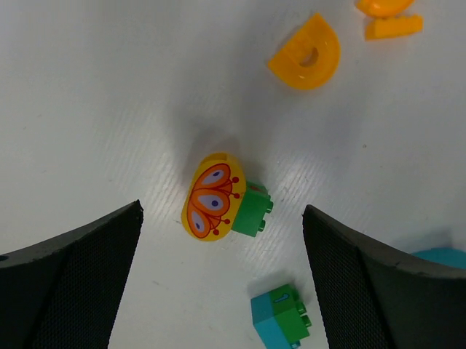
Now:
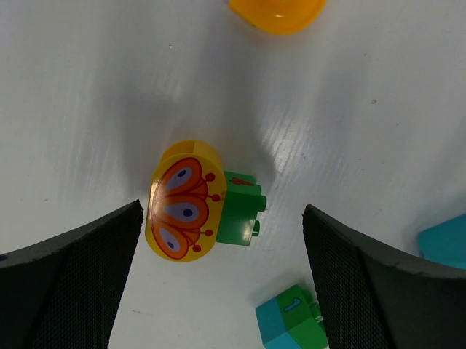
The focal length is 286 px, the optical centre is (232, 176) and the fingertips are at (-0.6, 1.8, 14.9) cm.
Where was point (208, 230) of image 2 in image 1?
[227, 219]
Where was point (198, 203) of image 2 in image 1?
[223, 197]
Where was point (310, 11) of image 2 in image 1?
[324, 76]
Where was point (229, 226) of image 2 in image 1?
[243, 219]
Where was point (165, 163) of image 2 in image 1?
[205, 165]
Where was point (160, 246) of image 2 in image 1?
[190, 225]
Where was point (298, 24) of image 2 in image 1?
[314, 84]
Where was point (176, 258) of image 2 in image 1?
[199, 237]
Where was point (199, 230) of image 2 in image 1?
[220, 218]
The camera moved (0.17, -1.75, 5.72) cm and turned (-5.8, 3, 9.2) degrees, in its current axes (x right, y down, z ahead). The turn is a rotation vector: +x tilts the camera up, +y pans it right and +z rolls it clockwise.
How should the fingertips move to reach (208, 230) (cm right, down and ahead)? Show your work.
Same point in image 1: (227, 219)
Lens distortion: small
With the camera's turn undone = (227, 219) rotated by (5.8, -3, -9.2) degrees = (217, 191)
Shift in y = 191 - 230 = -39 px
Pixels from centre = 191 - 176 = 15 px
Depth = (focal length × move down - pixels from centre × move ahead) / shift = (286 × (-1.75) - 15 × 5.72) / (-39) = (-500.5 - 85.8) / (-39) = -586.3 / (-39) = 15.0 cm
Right of the camera = (x - centre x) × depth / focal length = (208 - 232) × 15.0 / 286 = -1.3 cm
Down from the camera = (y - centre y) × depth / focal length = (230 - 176) × 15.0 / 286 = 2.8 cm
Offset = (right, down, depth) - fingertips = (-1.3, 2.8, 15.0) - (-0.6, 1.8, 14.9) = (-0.7, 1.0, 0.1) cm
If I closed now, would that point be between the fingertips? yes
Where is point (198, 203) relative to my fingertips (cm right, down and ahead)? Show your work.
Same point in image 1: (223, 197)
Lens distortion: small
With the camera's turn undone = (223, 197) rotated by (5.8, -3, -9.2) degrees = (209, 171)
Shift in y = 171 - 203 = -32 px
Pixels from centre = 171 - 176 = -5 px
Depth = (focal length × move down - pixels from centre × move ahead) / shift = (286 × (-1.75) - (-5) × 5.72) / (-32) = (-500.5 - (-28.6)) / (-32) = -471.9 / (-32) = 14.7 cm
Right of the camera = (x - centre x) × depth / focal length = (198 - 232) × 14.7 / 286 = -1.7 cm
Down from the camera = (y - centre y) × depth / focal length = (203 - 176) × 14.7 / 286 = 1.4 cm
Offset = (right, down, depth) - fingertips = (-1.7, 1.4, 14.7) - (-0.6, 1.8, 14.9) = (-1.1, -0.4, -0.2) cm
If I closed now, would that point be between the fingertips? yes
